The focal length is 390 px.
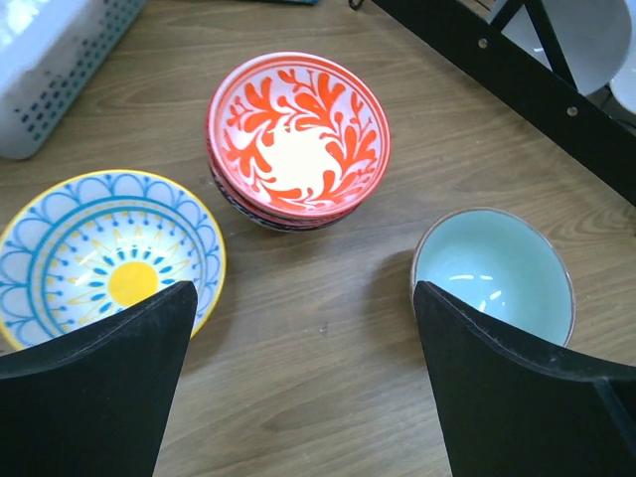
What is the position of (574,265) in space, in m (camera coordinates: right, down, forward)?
(0.230, 0.020, 0.349)

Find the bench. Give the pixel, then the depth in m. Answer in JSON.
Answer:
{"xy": [318, 397], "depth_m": 0.281}

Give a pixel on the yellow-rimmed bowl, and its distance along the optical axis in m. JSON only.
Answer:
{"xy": [109, 258], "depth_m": 0.261}

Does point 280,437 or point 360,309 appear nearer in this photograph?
point 280,437

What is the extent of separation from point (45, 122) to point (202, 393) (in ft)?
0.749

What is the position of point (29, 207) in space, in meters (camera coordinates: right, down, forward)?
(-0.165, -0.020, 0.218)

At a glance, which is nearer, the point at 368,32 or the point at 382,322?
the point at 382,322

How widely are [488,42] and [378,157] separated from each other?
0.564 ft

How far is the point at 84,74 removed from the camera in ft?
0.999

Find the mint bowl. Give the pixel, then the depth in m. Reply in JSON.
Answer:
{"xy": [494, 273], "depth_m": 0.302}

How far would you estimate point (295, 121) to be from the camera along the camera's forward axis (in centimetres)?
28.6

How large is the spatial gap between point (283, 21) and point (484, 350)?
386mm

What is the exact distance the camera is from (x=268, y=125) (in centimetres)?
28.0

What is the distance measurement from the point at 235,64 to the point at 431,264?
0.251 metres

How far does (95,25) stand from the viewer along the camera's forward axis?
28.6 cm

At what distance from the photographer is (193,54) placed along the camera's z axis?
35.1 cm

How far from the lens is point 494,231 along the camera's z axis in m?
0.287

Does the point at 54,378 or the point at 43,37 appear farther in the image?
the point at 43,37

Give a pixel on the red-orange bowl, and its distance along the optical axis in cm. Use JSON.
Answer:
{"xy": [298, 134], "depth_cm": 28.7}

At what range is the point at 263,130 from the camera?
27.9 cm

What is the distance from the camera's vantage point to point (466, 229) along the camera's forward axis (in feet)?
0.937
